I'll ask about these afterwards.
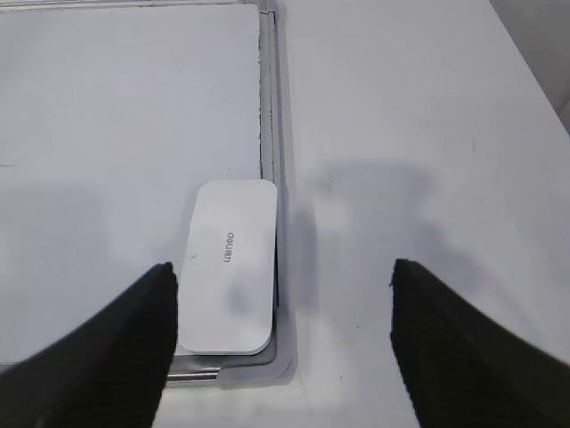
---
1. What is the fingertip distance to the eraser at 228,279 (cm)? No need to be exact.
approx. 16 cm
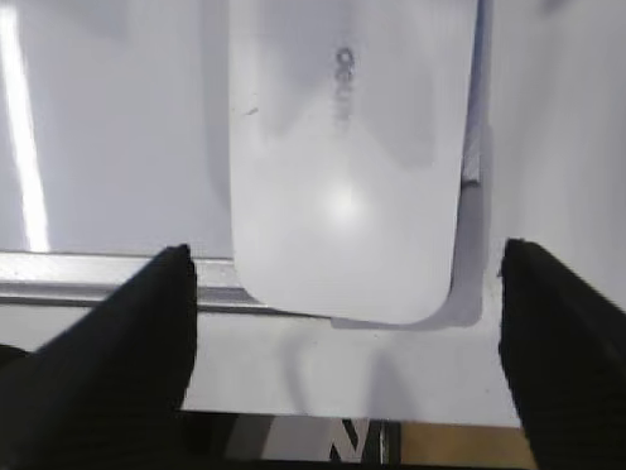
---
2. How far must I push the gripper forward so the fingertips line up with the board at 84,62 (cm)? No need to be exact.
approx. 10 cm
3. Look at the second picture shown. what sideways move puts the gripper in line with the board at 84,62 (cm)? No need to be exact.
left: 8 cm
